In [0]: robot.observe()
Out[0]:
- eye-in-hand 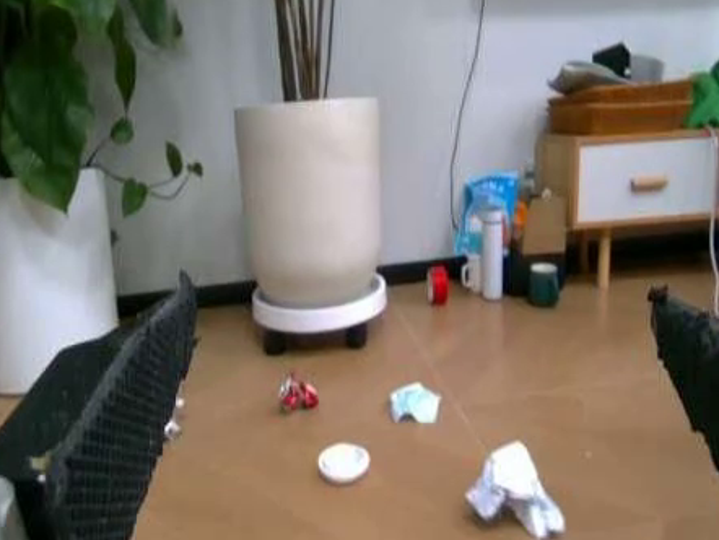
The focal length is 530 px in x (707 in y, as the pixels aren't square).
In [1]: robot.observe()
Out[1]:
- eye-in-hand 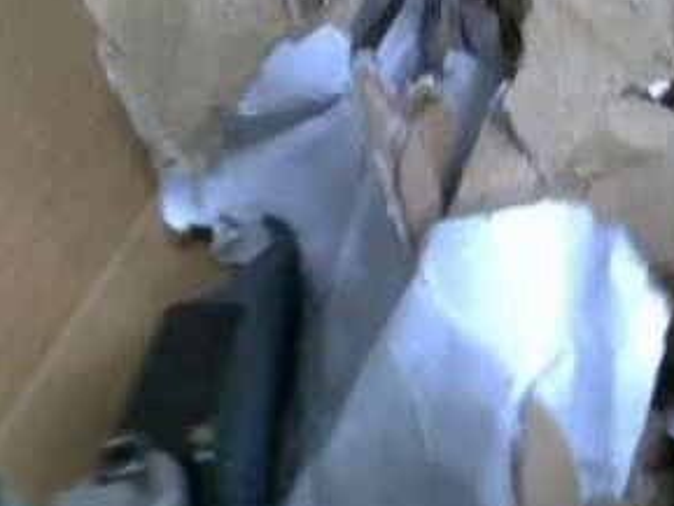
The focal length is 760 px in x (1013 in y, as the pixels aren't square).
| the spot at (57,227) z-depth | 0.5 feet |
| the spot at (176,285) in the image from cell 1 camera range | 0.5 feet |
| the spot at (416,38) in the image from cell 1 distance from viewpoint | 0.5 feet |
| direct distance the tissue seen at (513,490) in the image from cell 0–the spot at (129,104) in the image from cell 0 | 4.5 feet |
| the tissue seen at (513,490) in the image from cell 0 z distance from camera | 2.5 feet |
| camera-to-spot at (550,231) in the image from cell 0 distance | 5.6 feet |
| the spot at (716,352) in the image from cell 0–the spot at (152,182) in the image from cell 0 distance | 6.2 feet |
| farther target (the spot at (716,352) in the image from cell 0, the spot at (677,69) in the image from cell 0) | The spot at (677,69) in the image from cell 0 |
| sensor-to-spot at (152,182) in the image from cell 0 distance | 5.9 feet |
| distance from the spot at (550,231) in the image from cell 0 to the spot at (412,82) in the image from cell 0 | 2.0 feet |
